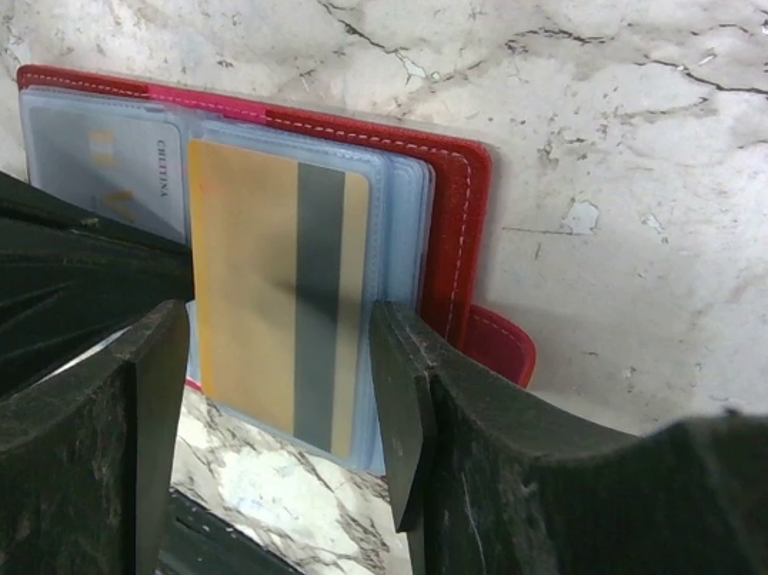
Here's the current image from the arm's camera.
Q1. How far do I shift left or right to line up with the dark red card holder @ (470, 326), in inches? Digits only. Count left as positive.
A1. -1.8

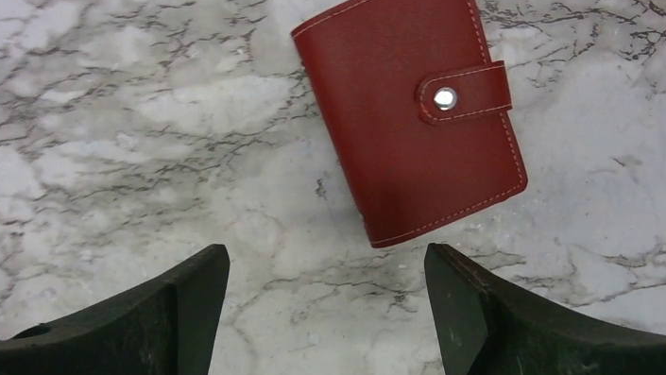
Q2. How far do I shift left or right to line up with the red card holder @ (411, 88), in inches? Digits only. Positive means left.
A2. -1.4

